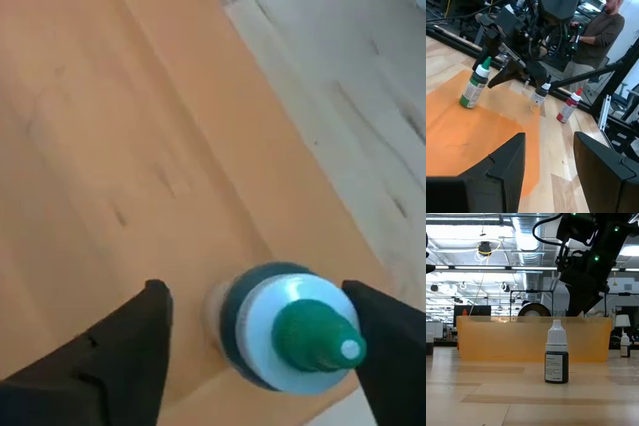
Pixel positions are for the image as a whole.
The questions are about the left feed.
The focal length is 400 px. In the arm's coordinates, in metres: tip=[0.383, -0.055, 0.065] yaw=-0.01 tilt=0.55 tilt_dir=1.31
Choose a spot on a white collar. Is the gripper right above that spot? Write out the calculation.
White collar: at (258, 333)
Spot straight below the gripper: (258, 294)
Error right in the image ≈ -0.004 m
Error up in the image ≈ -0.009 m
Image right, in the arm's axes = (cos(yaw), sin(yaw)) = (cos(-0.01), sin(-0.01)) = (1.000, -0.010)
Image up, in the arm's axes = (-sin(yaw), cos(yaw)) = (0.010, 1.000)
Move = error right * image right + error up * image up = -0.004 * (1.000, -0.010) + (-0.009) * (0.010, 1.000) = (-0.004, -0.009) m
Goal = tip + move = (0.383, -0.055) + (-0.004, -0.009) = (0.379, -0.064) m
Length of the move = sqrt((-0.004)^2 + (-0.009)^2) = 0.010 m
Lined up (within 0.02 m)? 0.010 < 0.02, so yes
